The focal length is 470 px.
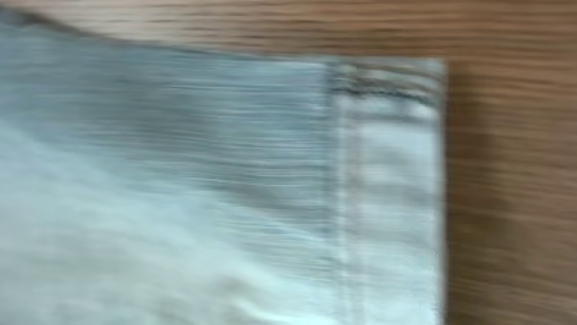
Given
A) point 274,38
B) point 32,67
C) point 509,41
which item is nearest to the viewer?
point 509,41

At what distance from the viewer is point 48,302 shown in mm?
248

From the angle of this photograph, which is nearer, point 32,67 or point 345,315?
point 345,315

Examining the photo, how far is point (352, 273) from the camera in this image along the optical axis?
18.7cm

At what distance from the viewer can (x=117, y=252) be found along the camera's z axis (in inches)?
8.91

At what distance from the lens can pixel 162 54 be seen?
19.8 cm

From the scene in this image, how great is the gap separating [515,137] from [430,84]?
0.04 meters

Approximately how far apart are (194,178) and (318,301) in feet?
0.24

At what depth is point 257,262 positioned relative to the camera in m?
0.20

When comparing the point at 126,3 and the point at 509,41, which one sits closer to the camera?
the point at 509,41

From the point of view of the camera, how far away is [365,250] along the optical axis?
0.18 meters

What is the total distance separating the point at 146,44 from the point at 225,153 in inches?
2.23

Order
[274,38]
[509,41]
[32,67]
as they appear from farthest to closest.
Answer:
[32,67], [274,38], [509,41]

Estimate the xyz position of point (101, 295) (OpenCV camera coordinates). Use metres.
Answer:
(-0.094, 0.067, 0.234)

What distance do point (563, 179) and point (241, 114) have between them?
0.12 meters

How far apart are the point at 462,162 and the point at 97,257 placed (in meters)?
0.18

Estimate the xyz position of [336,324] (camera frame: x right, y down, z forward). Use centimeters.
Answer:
(2.0, 6.8, 19.2)

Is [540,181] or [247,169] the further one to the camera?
[247,169]

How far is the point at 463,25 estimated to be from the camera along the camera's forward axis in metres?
0.16

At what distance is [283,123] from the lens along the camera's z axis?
0.19m

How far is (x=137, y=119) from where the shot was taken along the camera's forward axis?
20.8 centimetres

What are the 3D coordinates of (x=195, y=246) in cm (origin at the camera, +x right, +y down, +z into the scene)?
(-4.2, 3.8, 21.0)

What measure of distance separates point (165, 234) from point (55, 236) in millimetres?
66
